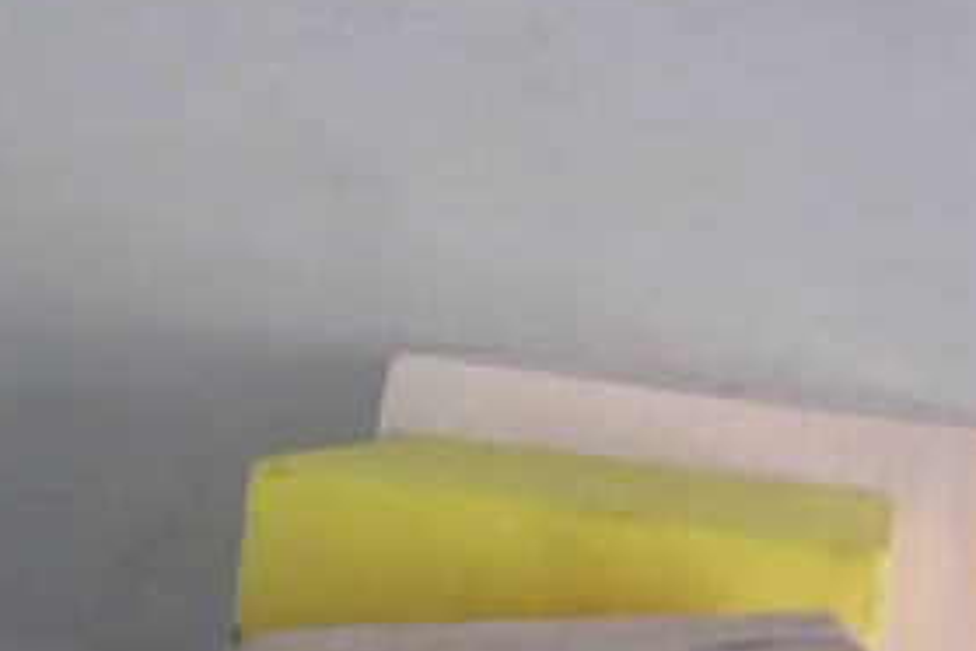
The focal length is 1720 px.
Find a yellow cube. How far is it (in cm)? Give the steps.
Location: (400, 530)
Edge pixels: (247, 536), (891, 543)
Span in the image = sqrt((891 - 247)^2 + (543 - 536)^2) = 644 px
Actual span ≈ 6.0 cm
Depth = focal length * actual span / span in the image = 1720 * 6.0 / 644 = 16.0 cm
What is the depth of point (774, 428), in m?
0.210
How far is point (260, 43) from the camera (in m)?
0.304
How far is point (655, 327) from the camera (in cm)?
29.3
